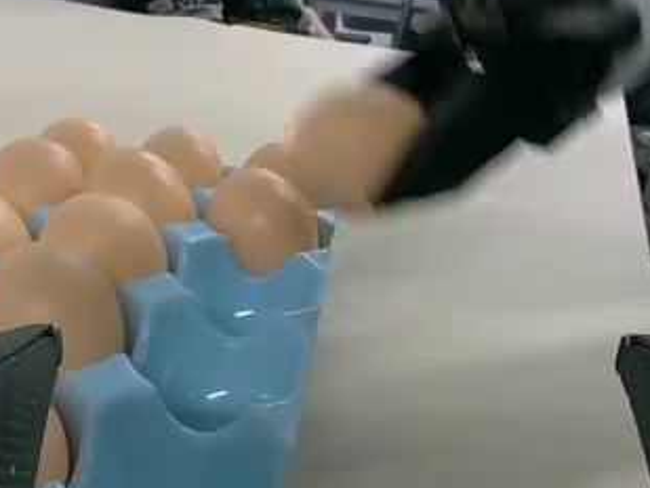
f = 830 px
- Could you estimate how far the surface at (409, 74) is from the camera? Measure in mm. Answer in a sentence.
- The range from the camera to the surface at (409, 74) is 284 mm.
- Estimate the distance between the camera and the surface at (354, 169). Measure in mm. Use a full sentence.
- The distance between the camera and the surface at (354, 169) comes out to 269 mm.
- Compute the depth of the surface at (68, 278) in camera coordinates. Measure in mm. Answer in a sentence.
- Looking through the camera, the surface at (68, 278) is about 211 mm away.
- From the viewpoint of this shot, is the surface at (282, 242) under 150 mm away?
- No
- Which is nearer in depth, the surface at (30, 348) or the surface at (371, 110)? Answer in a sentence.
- Weighing the surface at (30, 348) against the surface at (371, 110) for camera distance, the nearer is the surface at (30, 348).
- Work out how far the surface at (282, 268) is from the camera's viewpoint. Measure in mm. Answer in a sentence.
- From the lens, the surface at (282, 268) is about 285 mm away.
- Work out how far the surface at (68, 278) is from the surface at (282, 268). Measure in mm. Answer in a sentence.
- distance from the surface at (68, 278) to the surface at (282, 268) is roughly 90 mm
